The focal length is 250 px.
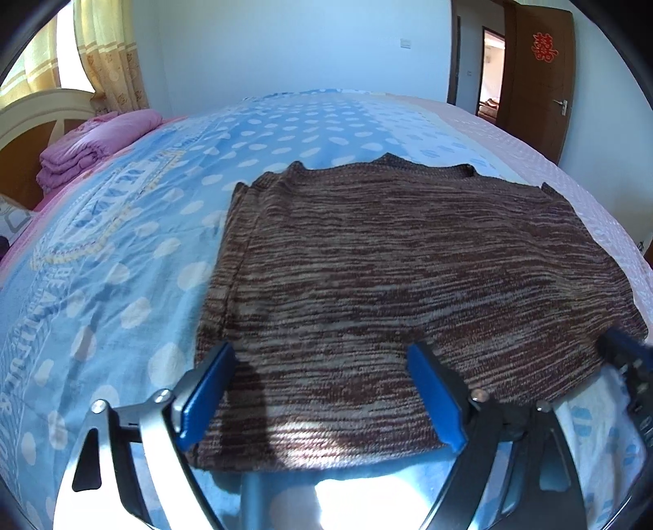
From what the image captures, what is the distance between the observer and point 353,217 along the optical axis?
176mm

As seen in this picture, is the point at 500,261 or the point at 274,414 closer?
the point at 274,414

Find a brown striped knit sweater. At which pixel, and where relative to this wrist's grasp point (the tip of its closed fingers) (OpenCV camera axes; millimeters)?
(408, 261), offset (54, -45, 13)

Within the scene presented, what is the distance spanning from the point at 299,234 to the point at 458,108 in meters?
1.13

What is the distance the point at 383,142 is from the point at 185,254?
0.976 ft

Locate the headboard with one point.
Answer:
(37, 118)

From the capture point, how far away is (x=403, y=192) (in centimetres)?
19.8

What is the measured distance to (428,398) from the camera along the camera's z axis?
7.8 cm

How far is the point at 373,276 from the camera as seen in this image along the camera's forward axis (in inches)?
5.43

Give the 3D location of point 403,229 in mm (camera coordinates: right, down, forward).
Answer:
(59, -34, 165)

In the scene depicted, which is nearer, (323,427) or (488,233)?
(323,427)

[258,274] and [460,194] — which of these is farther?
[460,194]

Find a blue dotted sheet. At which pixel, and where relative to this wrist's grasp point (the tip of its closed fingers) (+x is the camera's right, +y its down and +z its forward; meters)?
(123,245), offset (-0.194, -0.068, 0.060)

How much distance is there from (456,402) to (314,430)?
5.6 cm

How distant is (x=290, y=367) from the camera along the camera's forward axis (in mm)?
108

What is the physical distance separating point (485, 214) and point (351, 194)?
116 mm

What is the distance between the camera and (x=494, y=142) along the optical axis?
15.98 inches

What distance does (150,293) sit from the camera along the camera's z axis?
0.496ft

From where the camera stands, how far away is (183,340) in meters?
0.13

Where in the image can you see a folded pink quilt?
(94, 147)

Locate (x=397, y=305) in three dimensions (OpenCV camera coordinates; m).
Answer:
(0.040, 0.014, 0.123)
